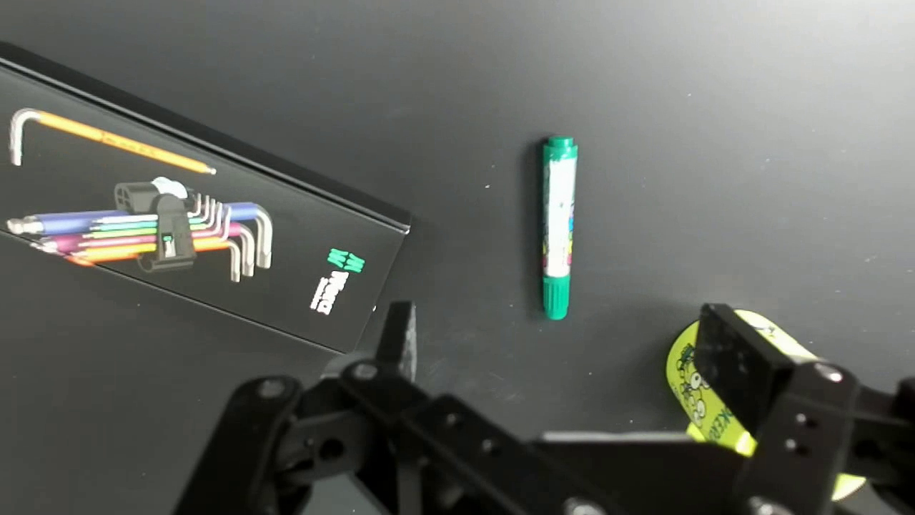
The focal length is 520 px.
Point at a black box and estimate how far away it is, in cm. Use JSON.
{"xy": [119, 172], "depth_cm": 28.2}
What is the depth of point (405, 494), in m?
0.099
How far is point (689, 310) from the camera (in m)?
0.366
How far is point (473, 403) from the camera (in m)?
0.389
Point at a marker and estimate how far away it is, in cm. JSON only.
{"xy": [560, 149], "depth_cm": 30.3}
